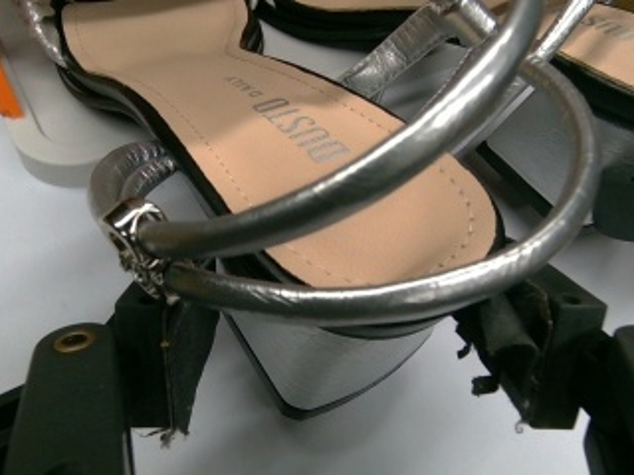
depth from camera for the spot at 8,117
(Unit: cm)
It's roughly 14.5 cm from the lens.
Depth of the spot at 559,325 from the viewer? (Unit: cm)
Depth: 6.9 cm.
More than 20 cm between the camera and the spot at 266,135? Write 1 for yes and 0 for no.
0
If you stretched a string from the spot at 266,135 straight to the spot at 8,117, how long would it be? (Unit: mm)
Just about 114 mm.
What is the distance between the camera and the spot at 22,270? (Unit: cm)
Roughly 13.0 cm.
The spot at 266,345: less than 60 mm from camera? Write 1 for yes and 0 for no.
0
